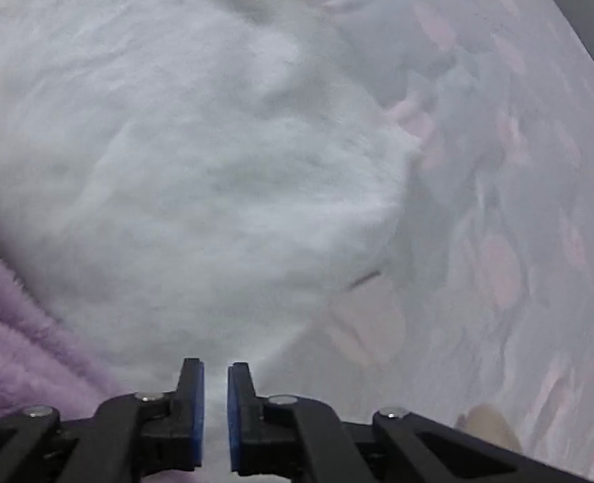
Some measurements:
- Which is farther away in this picture, the spot at column 410, row 440 or the spot at column 566, row 290?
- The spot at column 566, row 290
- distance camera the spot at column 353, row 464
(in metres)
- 0.073 m
- Estimate how far from the lens the spot at column 7, row 449 is. (in metres)
- 0.067 m
- What's the camera's distance to the spot at column 382, row 357, in metres?
- 0.355 m
